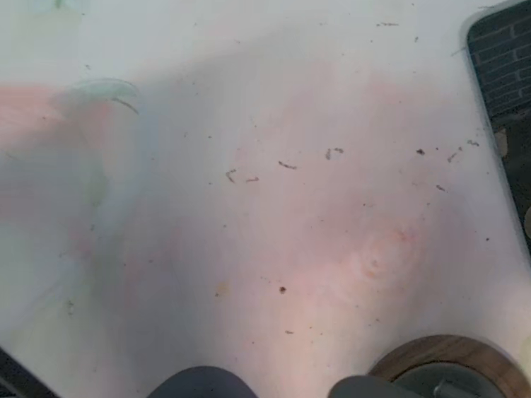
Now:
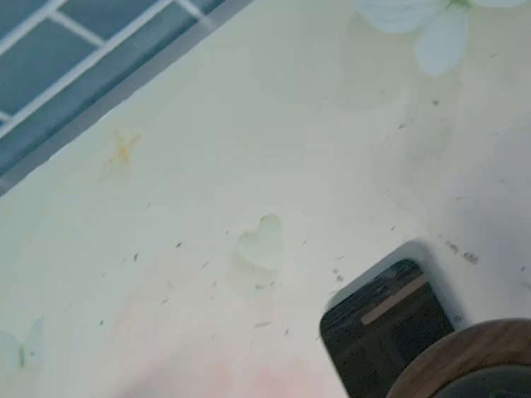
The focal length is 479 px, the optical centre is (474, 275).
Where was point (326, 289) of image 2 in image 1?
[474, 2]
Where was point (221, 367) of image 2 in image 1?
[326, 63]
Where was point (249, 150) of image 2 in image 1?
out of view
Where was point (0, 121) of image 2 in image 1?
out of view
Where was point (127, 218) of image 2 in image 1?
out of view
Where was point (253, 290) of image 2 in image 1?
out of view
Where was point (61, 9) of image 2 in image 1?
out of view
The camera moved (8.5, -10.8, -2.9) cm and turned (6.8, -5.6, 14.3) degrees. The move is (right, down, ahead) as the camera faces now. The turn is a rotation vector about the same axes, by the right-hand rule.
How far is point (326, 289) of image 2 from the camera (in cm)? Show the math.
In image 1: (474, 2)
Lens distortion: small, but non-square pixels can throw off triangulation
Depth by eye ≈ 28.8 cm
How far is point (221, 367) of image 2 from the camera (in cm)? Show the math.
In image 1: (326, 63)
Lens distortion: small, but non-square pixels can throw off triangulation
Depth by eye ≈ 29.6 cm
